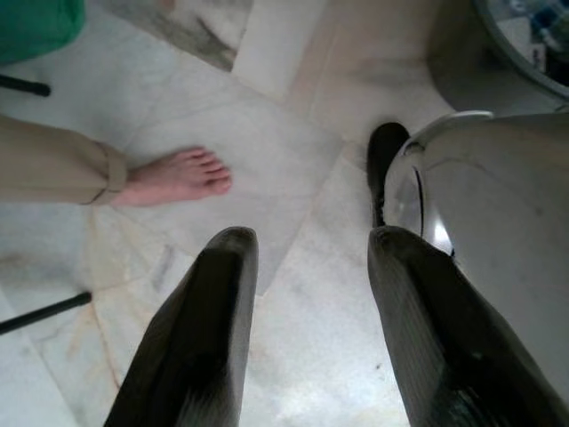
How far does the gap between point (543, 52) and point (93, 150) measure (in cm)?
63.9

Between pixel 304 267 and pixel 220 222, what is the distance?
17.1 cm

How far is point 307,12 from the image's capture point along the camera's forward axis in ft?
1.95

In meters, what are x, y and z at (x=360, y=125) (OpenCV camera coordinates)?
(0.123, -0.144, 0.597)

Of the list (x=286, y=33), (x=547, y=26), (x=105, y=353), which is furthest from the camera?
(x=105, y=353)

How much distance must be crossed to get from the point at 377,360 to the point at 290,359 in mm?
152

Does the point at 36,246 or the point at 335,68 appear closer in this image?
the point at 335,68

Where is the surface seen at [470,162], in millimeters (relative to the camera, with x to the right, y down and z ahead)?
(81, -22, 158)

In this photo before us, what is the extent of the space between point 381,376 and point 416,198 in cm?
47.4

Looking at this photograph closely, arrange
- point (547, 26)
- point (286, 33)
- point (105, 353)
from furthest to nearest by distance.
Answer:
point (105, 353), point (286, 33), point (547, 26)

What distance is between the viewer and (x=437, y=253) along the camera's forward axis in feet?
0.25

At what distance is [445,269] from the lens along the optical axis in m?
0.07

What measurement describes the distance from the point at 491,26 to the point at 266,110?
0.39 meters

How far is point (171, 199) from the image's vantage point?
630mm

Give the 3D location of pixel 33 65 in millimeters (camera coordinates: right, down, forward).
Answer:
(-511, -298, 723)

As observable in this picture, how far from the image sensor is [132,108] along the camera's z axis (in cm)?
66.9

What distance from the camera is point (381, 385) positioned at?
0.61 m

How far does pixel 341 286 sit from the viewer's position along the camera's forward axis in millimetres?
618

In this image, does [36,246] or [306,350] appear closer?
[306,350]

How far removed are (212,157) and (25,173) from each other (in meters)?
0.29

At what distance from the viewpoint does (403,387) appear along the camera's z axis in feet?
0.26

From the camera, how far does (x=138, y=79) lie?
26.06 inches
